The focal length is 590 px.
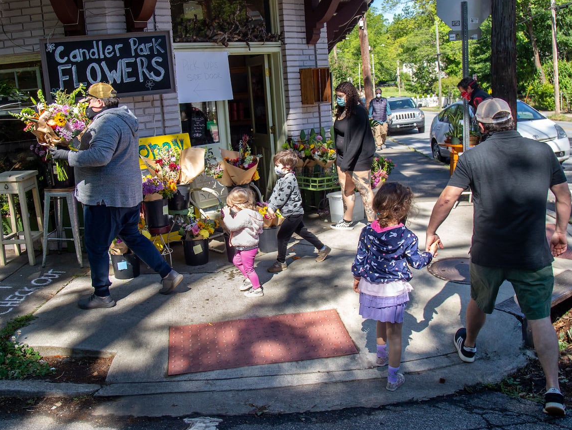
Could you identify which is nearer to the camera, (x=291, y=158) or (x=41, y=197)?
(x=291, y=158)

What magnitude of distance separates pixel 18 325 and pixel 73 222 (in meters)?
1.59

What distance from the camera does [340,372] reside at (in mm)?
4160

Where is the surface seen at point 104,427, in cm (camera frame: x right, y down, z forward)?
(-109, 127, 351)

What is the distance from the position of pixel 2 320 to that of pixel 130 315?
3.57 feet

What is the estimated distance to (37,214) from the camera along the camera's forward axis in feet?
22.4

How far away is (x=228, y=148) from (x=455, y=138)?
441 centimetres

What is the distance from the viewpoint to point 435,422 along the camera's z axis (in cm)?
348

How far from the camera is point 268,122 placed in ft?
28.3

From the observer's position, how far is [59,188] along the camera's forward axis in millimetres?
6319

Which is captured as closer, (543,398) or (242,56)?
(543,398)

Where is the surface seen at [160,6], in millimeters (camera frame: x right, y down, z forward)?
(-1482, -2467, 6915)

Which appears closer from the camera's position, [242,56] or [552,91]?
[242,56]

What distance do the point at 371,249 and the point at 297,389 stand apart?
3.53 ft

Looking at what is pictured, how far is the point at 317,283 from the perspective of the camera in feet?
18.6

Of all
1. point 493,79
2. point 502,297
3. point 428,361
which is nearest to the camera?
point 428,361

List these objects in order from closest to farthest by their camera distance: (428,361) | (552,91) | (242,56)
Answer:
(428,361), (242,56), (552,91)

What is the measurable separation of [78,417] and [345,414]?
1659mm

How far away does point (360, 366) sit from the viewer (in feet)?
13.9

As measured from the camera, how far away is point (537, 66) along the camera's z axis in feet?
117

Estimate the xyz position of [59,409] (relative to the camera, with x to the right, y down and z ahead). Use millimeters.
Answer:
(-1457, 1250, 3773)

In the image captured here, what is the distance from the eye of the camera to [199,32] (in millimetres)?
7412

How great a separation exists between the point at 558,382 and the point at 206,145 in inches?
216
